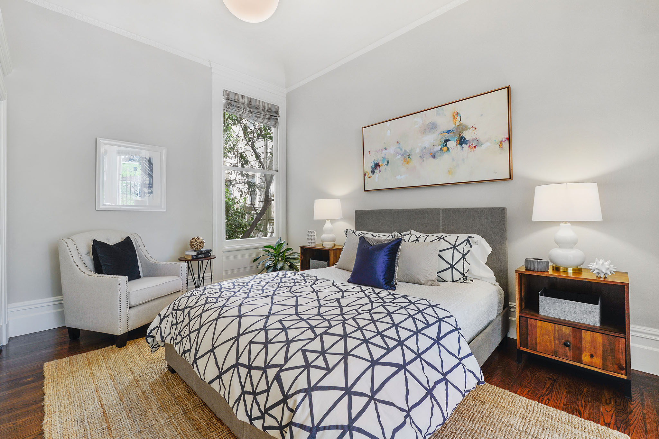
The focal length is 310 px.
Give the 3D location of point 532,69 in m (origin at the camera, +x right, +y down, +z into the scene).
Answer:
(1.60, -1.18, 2.40)

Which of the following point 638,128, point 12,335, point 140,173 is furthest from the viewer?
point 140,173

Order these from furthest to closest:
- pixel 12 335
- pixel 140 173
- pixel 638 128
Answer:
pixel 140 173, pixel 12 335, pixel 638 128

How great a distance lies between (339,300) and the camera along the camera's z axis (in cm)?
172

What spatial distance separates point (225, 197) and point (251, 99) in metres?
1.43

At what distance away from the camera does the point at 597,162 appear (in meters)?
2.15

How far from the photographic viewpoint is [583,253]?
2.07m

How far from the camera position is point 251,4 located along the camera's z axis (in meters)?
2.31

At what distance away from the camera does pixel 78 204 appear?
2.96m

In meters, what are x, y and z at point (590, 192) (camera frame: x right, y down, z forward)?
(1.64, -0.17, 1.92)

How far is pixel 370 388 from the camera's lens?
105 cm

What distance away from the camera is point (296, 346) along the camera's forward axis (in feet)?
3.96

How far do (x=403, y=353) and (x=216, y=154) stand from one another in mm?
3524

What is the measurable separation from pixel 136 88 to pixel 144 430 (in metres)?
3.30

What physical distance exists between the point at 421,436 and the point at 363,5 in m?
3.71

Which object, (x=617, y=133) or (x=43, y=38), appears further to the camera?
(x=43, y=38)

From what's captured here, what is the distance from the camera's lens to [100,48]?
10.2 ft

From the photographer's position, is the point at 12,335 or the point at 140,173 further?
the point at 140,173

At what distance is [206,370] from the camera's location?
1422 millimetres

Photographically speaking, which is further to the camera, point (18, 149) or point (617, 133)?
point (18, 149)

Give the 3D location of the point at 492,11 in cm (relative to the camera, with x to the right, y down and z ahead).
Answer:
(139, -177, 260)

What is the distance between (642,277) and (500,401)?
1.32 metres

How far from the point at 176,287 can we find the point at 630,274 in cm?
362
